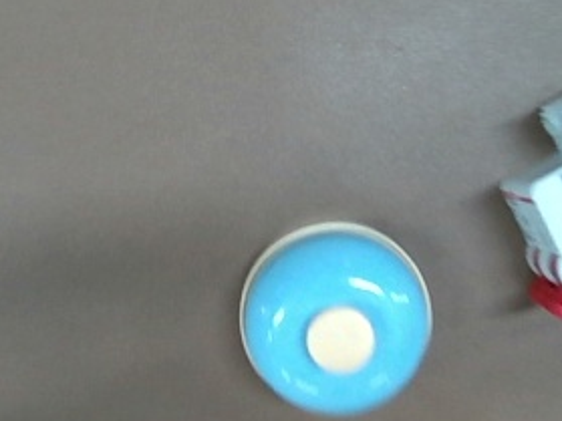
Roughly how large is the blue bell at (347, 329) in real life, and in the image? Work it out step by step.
Real size: about 6.1 cm
Edges: (267, 249), (404, 386)
Size in the image = sqrt((404 - 267)^2 + (386 - 249)^2) = 194 px
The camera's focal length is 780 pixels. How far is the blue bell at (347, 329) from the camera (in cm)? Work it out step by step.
Depth = focal length * real size / size in the image = 780 * 6.1 / 194 = 24.5 cm
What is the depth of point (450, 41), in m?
0.259
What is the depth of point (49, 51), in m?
0.261
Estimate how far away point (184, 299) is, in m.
0.271
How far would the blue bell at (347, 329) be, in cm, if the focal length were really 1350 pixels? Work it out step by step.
Depth = focal length * real size / size in the image = 1350 * 6.1 / 194 = 42.4 cm
